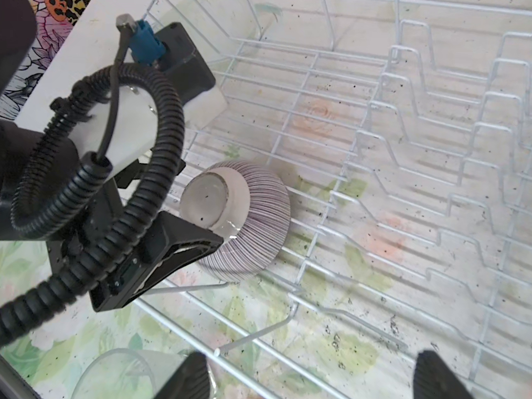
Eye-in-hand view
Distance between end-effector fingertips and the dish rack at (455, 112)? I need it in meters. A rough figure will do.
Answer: Roughly 0.30m.
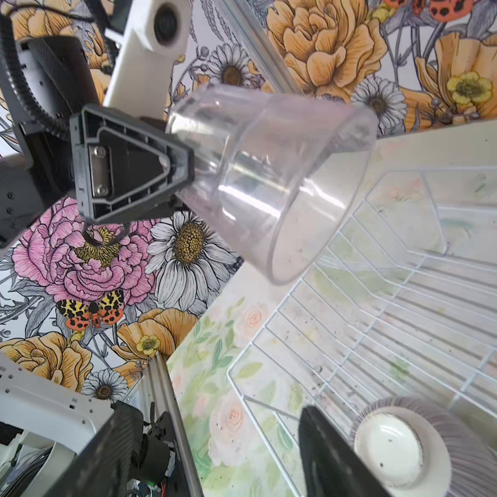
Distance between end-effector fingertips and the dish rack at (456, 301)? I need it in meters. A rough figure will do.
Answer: Roughly 0.36m.
